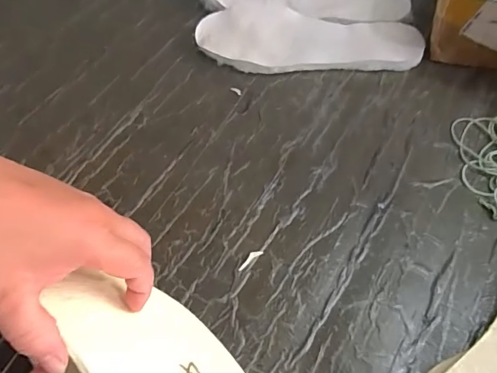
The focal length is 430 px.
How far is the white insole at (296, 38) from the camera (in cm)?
51.2
